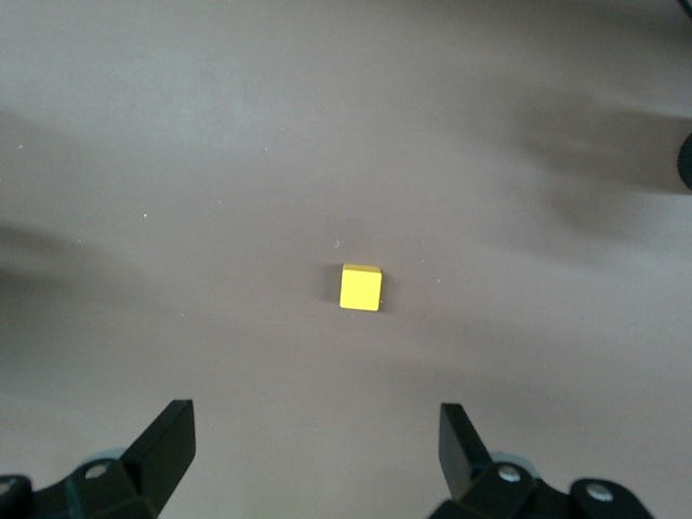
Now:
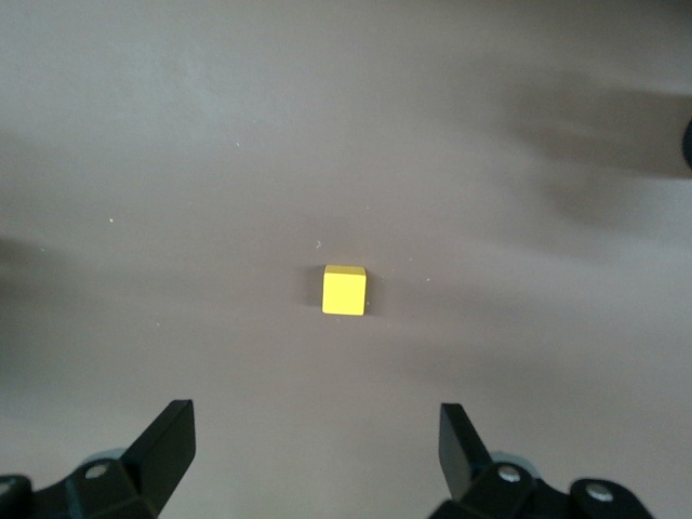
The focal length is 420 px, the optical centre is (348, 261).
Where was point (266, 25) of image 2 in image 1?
[298, 42]
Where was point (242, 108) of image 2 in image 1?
[272, 116]
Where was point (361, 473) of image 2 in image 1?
[369, 468]
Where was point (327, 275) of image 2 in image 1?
[345, 271]
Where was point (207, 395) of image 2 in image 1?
[220, 389]
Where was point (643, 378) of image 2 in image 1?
[642, 384]
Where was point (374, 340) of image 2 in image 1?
[386, 337]
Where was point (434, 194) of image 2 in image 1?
[446, 201]
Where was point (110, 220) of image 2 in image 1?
[144, 215]
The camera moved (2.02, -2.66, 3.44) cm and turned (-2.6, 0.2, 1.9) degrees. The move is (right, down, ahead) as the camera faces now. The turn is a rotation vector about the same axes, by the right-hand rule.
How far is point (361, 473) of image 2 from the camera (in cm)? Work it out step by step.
Same point in image 1: (369, 468)
Lens distortion: small
Without the rotation = (369, 468) rotated by (2.6, -0.2, -1.9) degrees = (374, 444)
Shift in y = 444 − 473 = -29 px
Pixels from centre = 444 − 261 = 183 px
Depth = (focal length × move down − pixels from centre × move ahead) ÷ shift = (420 × (-2.66) − 183 × 3.44) ÷ (-29) = (-1117.2 − 629.52) ÷ (-29) = -1746.72 ÷ (-29) = 60.2 cm
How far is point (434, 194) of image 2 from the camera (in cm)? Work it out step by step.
Same point in image 1: (446, 201)
Lens distortion: small
Without the rotation = (446, 201) rotated by (2.6, -0.2, -1.9) degrees = (443, 178)
Shift in y = 178 − 194 = -16 px
Pixels from centre = 178 − 261 = -83 px
Depth = (focal length × move down − pixels from centre × move ahead) ÷ shift = (420 × (-2.66) − (-83) × 3.44) ÷ (-16) = (-1117.2 − (-285.52)) ÷ (-16) = -831.68 ÷ (-16) = 52.0 cm
